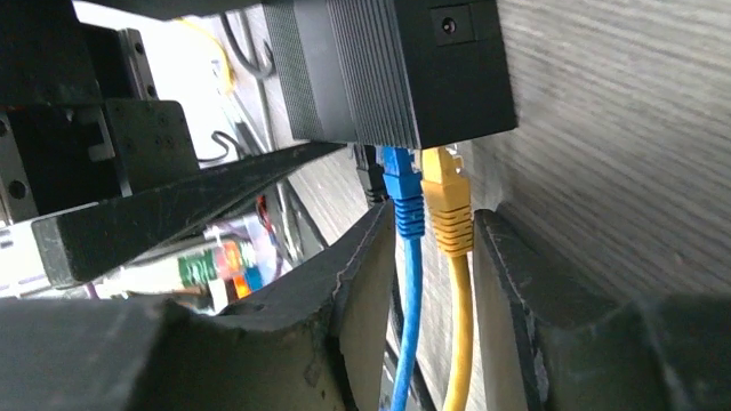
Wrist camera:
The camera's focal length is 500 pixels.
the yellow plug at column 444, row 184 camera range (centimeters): 13.7
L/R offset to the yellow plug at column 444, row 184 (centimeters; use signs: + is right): 0.5
